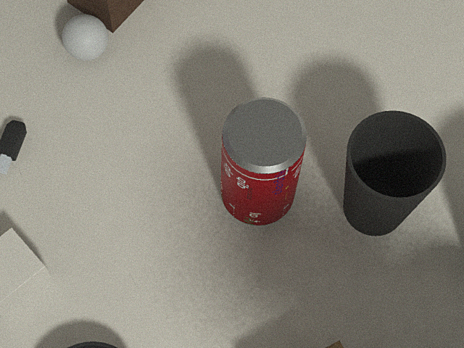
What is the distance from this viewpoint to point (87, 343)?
0.738 meters

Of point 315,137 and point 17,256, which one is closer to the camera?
point 17,256

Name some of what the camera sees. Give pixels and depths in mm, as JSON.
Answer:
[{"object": "can", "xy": [261, 159], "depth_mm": 708}]

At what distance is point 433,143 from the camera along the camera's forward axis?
738 millimetres

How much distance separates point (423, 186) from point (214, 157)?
192 mm

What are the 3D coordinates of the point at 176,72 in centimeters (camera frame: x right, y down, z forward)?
(-5.2, -9.6, 87.6)

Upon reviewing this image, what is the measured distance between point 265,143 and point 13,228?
0.248 m

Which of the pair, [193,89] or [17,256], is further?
[193,89]

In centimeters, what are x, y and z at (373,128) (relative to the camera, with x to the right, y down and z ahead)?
(11.5, -3.7, 75.2)

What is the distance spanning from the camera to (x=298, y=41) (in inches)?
35.16

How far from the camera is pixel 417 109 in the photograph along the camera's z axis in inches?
34.09

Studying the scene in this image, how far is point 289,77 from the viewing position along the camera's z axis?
2.877 ft

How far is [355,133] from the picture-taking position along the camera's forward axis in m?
0.731

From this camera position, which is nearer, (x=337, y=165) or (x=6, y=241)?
(x=6, y=241)

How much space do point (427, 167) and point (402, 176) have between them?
0.050m

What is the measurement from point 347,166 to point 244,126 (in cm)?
8.7

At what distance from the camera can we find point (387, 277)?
0.800 meters

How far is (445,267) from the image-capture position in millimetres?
804
